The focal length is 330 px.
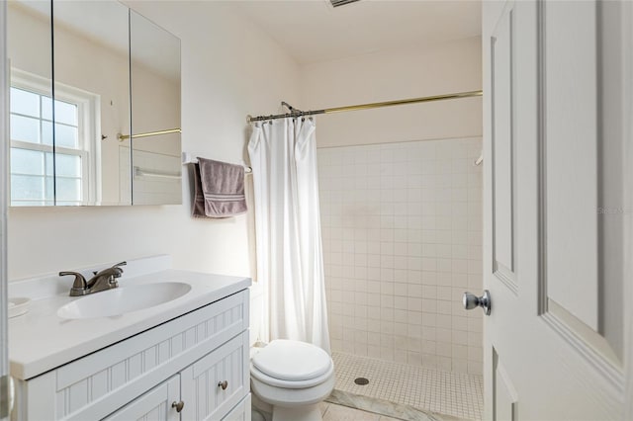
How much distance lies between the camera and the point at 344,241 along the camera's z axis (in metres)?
2.75

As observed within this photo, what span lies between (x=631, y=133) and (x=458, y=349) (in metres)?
2.56

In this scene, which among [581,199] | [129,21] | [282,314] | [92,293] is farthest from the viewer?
[282,314]

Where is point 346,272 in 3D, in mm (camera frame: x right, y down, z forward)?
(255, 522, 2748)

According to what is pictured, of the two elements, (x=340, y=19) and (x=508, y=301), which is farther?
(x=340, y=19)

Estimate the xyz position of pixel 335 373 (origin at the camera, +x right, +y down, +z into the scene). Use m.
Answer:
(0.15, 1.23, 2.47)

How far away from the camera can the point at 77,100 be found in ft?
3.95

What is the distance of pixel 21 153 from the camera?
1039 mm

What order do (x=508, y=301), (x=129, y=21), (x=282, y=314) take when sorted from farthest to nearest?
(x=282, y=314) > (x=129, y=21) > (x=508, y=301)

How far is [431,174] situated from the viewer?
248 cm

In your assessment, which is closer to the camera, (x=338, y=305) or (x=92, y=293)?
(x=92, y=293)

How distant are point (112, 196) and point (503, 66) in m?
1.39

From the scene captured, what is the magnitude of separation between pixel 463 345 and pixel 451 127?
5.36 ft

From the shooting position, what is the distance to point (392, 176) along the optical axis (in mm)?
2596

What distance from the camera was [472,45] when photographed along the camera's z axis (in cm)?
245

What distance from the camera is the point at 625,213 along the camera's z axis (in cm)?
28

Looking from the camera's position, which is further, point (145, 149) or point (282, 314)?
point (282, 314)

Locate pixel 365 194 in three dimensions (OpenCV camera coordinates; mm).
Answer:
(402, -134, 2674)

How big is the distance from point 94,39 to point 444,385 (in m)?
2.77

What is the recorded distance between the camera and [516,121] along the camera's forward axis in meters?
0.61

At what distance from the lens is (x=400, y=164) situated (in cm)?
258

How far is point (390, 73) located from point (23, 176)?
2.47 metres

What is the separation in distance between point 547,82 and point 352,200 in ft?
7.41
